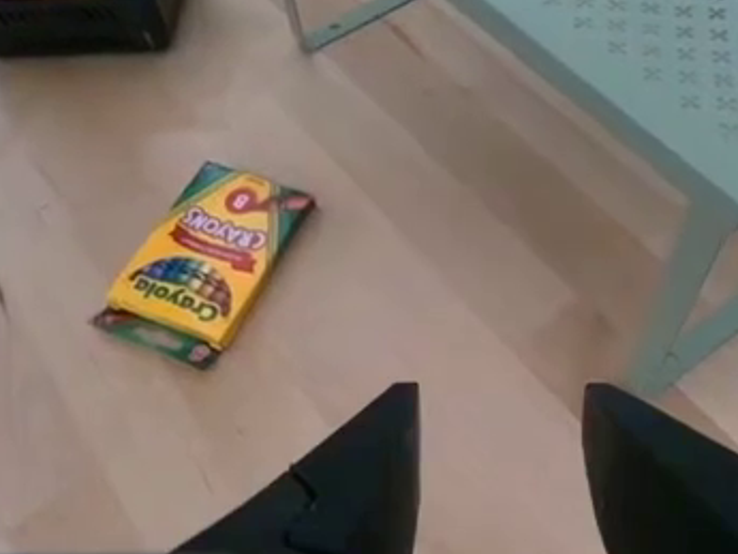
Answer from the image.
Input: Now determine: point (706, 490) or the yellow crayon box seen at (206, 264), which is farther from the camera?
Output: The yellow crayon box seen at (206, 264).
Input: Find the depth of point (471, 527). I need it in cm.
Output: 29.5 centimeters.
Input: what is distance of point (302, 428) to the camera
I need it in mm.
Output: 331 millimeters.
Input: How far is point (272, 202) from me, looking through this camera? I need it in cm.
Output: 39.1 centimeters.
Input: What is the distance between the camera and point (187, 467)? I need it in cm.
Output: 32.8 centimeters.
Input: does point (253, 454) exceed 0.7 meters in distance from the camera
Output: No.
